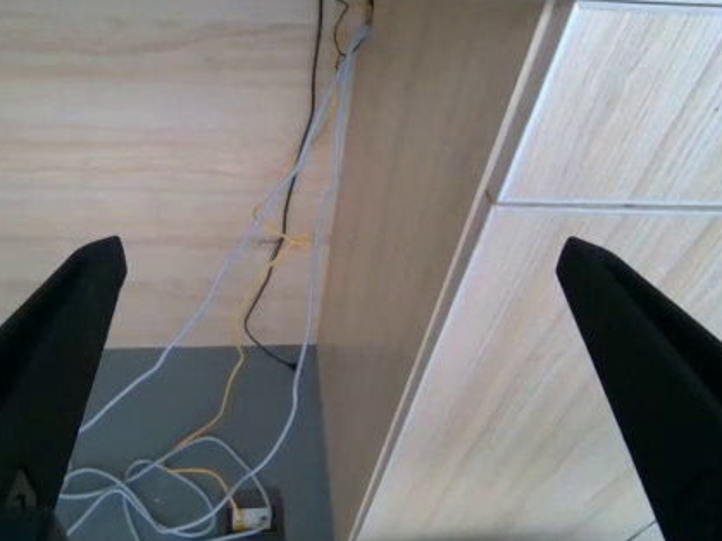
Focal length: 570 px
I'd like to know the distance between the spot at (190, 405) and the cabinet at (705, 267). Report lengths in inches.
roughly 34 in
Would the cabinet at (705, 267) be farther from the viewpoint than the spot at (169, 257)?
no
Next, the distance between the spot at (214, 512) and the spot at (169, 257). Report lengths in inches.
roughly 18 in
